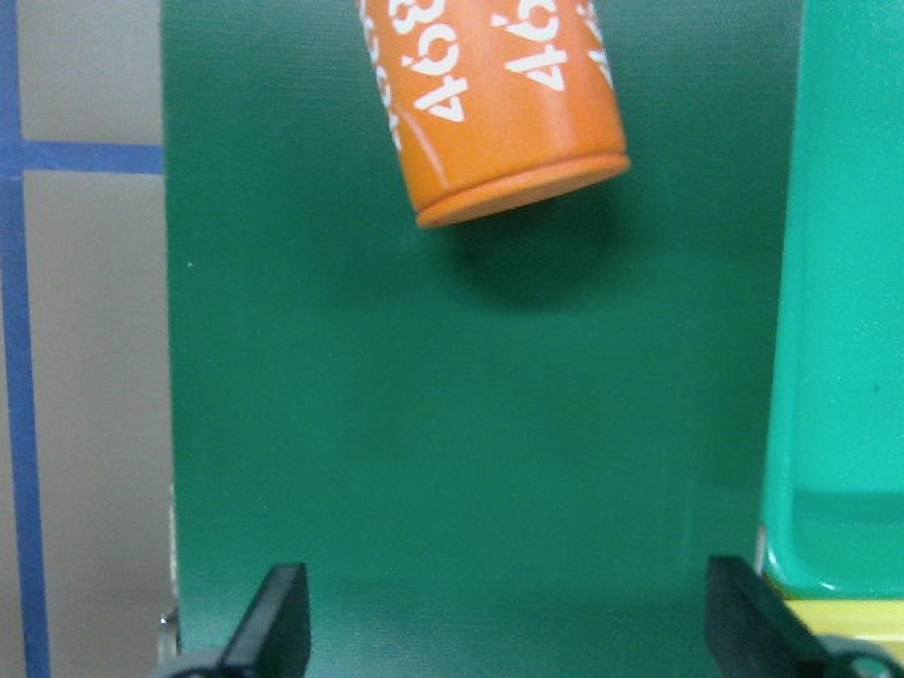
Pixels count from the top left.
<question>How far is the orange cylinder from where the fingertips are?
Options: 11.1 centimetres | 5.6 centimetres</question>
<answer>11.1 centimetres</answer>
